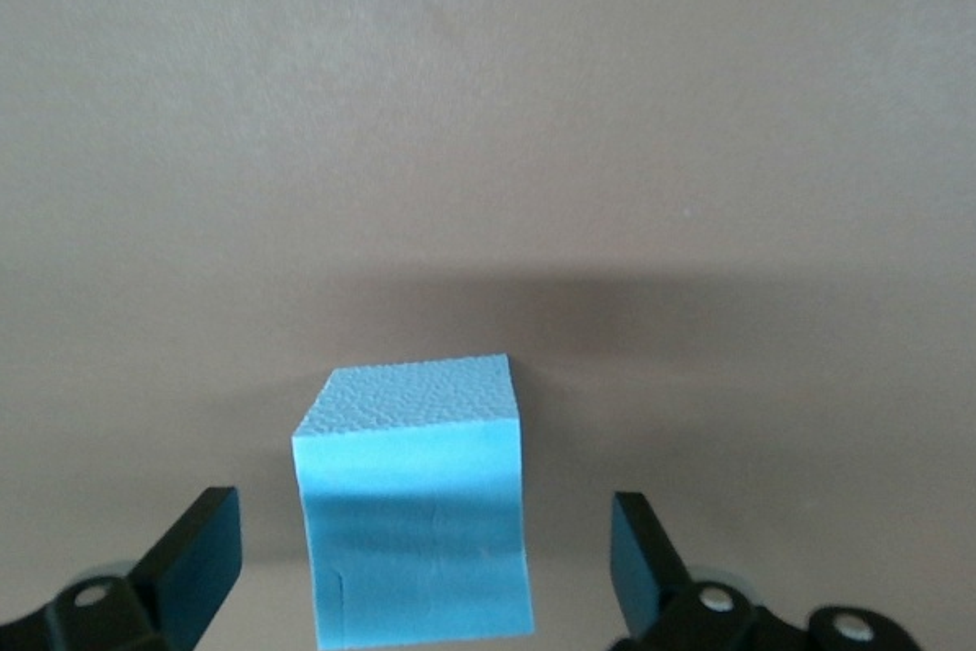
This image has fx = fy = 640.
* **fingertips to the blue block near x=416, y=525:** 0.8 cm
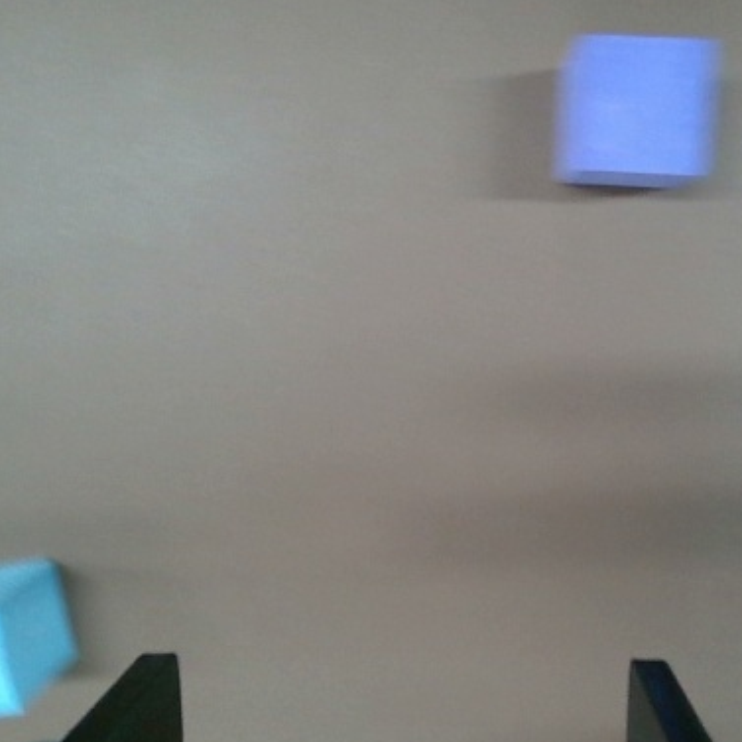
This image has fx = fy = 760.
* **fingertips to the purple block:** 28.1 cm
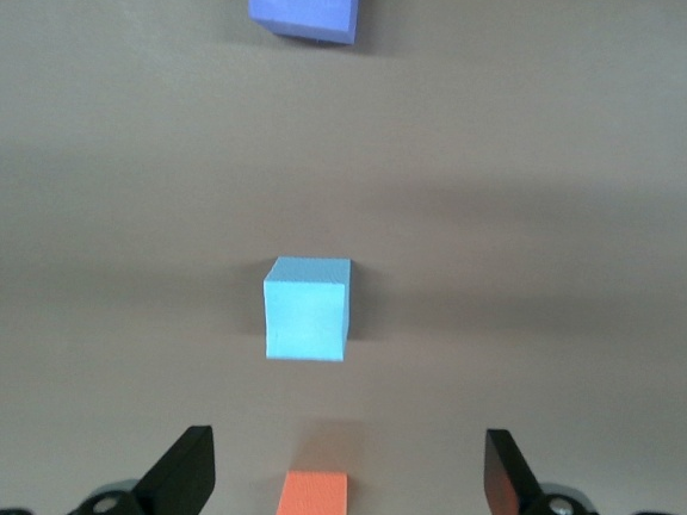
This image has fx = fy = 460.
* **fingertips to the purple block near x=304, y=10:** 24.2 cm
